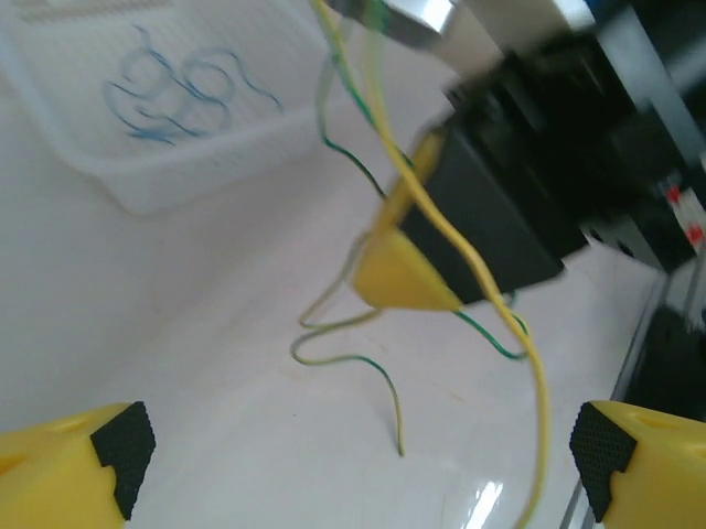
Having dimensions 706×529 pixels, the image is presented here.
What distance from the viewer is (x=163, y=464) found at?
0.951 feet

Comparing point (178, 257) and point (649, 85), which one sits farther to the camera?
point (178, 257)

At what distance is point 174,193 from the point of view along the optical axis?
374 millimetres

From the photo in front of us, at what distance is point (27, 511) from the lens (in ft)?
0.203

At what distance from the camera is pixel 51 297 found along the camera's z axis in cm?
32.9

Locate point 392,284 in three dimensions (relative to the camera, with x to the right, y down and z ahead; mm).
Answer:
(13, 7, 149)

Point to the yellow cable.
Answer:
[485,276]

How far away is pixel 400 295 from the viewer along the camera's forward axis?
0.151 meters

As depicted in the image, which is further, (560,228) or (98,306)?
(98,306)

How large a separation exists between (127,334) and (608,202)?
0.329 m

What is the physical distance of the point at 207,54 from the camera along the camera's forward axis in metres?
0.518

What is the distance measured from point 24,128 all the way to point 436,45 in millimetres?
432

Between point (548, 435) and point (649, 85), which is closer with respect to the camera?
point (649, 85)

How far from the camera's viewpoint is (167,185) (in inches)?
13.85

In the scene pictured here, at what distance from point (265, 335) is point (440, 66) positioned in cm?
50.6

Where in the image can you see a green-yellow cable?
[331,359]

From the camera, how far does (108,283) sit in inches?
13.65

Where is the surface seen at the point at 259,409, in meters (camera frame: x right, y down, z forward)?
(-0.071, 0.110, 0.325)

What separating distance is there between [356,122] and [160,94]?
0.732 feet
